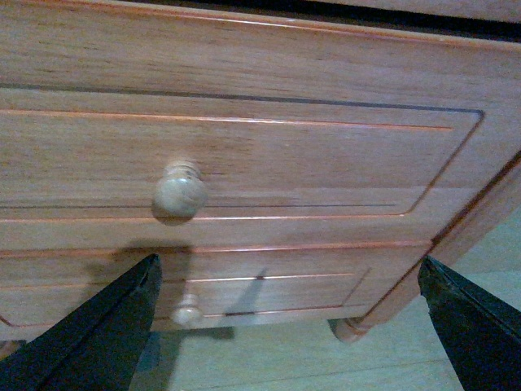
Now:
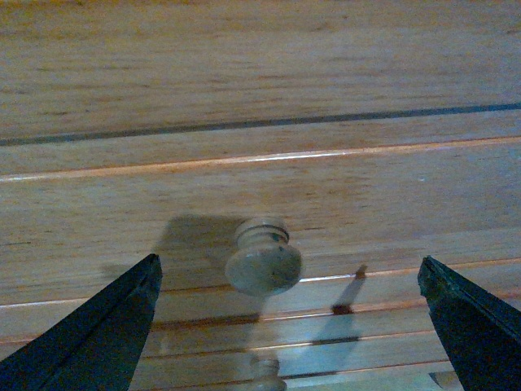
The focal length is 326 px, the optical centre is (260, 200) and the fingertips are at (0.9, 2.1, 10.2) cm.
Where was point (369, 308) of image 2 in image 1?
[267, 248]
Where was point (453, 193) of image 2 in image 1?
[309, 157]
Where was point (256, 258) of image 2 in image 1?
[172, 183]
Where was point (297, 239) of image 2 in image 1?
[207, 181]
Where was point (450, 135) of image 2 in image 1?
[300, 116]
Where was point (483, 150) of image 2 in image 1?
[322, 128]
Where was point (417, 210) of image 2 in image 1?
[287, 167]
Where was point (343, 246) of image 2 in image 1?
[240, 190]
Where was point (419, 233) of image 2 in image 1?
[292, 185]
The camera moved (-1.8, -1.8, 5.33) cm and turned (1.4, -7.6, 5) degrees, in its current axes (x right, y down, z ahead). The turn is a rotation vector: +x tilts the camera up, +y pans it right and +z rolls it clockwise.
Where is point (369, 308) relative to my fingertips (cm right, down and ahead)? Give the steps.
Match in image 1: (267, 248)
Lens distortion: small
Without the rotation = (267, 248) rotated by (-1.4, 7.6, -5) degrees = (315, 254)
Parallax in x = 315 - 369 = -54 px
Pixels from centre = 315 - 260 = 55 px
Depth = (focal length * move right - pixels from centre * move ahead) / parallax = (326 * (-1.8) - 55 * 5.33) / (-54) = (-586.8 - 293.15) / (-54) = -879.95 / (-54) = 16.3 cm
Right of the camera = (x - centre x) * depth / focal length = (369 - 260) * 16.3 / 326 = 5.5 cm
Down from the camera = (y - centre y) * depth / focal length = (308 - 200) * 16.3 / 326 = 5.4 cm
From the fingertips = (right, down, depth) - fingertips = (5.5, 5.4, 16.3) - (0.9, 2.1, 10.2) = (4.6, 3.3, 6.1) cm
Between the fingers? no
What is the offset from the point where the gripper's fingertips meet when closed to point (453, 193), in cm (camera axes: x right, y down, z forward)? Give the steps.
Match in image 1: (309, 157)
Lens distortion: small
Without the rotation = (309, 157) rotated by (-1.4, 7.6, -5) degrees = (350, 158)
Parallax in x = 350 - 453 = -103 px
Pixels from centre = 350 - 260 = 90 px
Depth = (focal length * move right - pixels from centre * move ahead) / parallax = (326 * (-1.8) - 90 * 5.33) / (-103) = (-586.8 - 479.7) / (-103) = -1066.5 / (-103) = 10.4 cm
Right of the camera = (x - centre x) * depth / focal length = (453 - 260) * 10.4 / 326 = 6.2 cm
Down from the camera = (y - centre y) * depth / focal length = (193 - 200) * 10.4 / 326 = -0.2 cm
From the fingertips = (right, down, depth) - fingertips = (6.2, -0.2, 10.4) - (0.9, 2.1, 10.2) = (5.3, -2.3, 0.2) cm
Between the fingers? no
